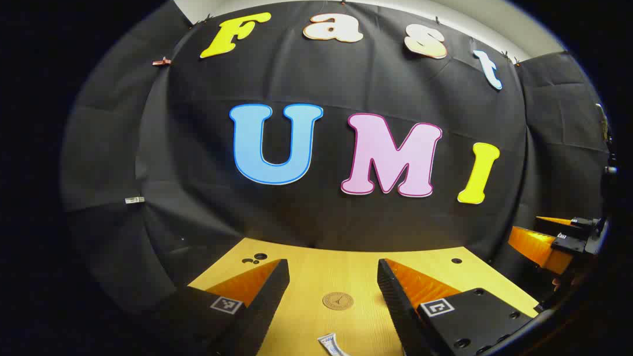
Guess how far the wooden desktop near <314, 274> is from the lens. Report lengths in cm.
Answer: 56.4 cm
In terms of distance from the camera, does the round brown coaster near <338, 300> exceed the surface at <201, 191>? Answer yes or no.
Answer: no
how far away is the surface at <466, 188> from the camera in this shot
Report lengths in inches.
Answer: 23.5 in
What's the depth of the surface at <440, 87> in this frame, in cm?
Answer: 52.1 cm
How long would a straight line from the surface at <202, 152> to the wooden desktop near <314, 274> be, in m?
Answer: 0.679 m
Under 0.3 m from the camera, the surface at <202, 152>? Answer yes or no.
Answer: no
